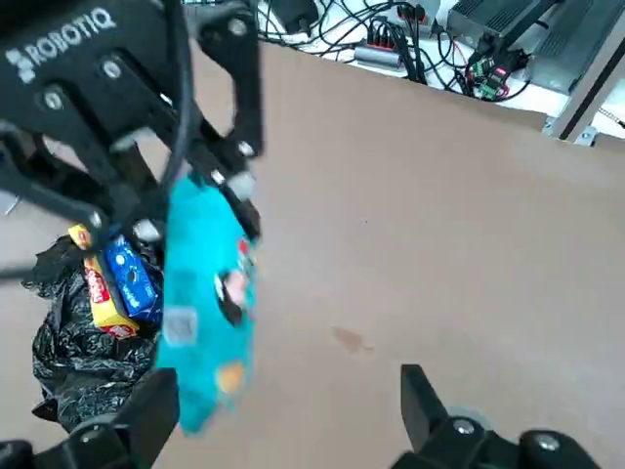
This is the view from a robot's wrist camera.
The real width of the packet is roughly 41 mm.
The maximum extent of the packet is roughly 110 mm.
Seen from the camera, the packet lies at a depth of 171 mm.
